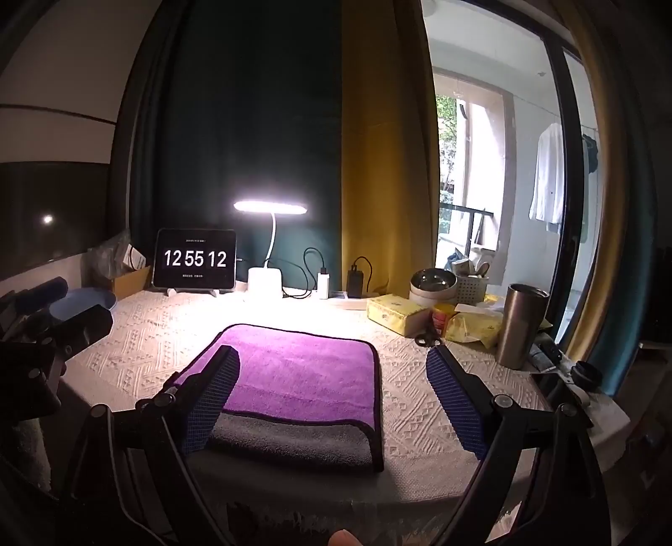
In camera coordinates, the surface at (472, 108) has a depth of 203.9 cm.
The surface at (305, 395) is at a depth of 33.3 cm.
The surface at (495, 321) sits 44.5 cm from the camera.
